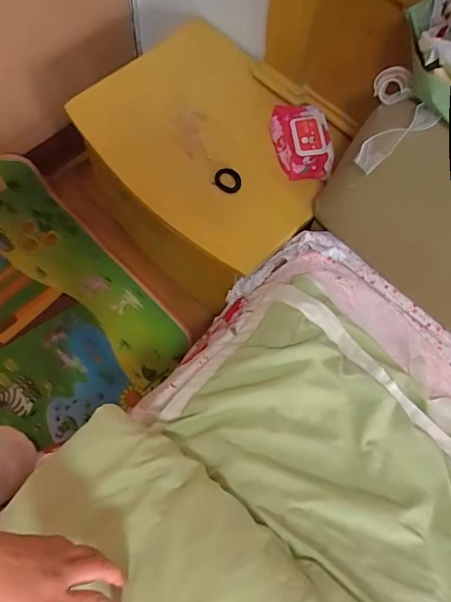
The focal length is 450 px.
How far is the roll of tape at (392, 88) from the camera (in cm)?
66.9
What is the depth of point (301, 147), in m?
0.91
